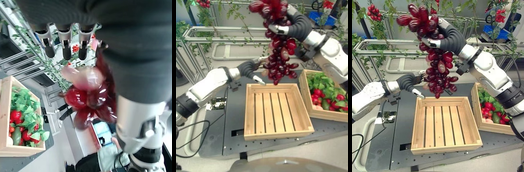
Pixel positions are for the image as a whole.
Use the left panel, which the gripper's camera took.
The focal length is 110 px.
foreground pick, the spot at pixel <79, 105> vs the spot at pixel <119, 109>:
the spot at pixel <119, 109>
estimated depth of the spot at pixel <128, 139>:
0.100 meters
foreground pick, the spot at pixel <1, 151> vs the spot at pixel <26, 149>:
the spot at pixel <1, 151>
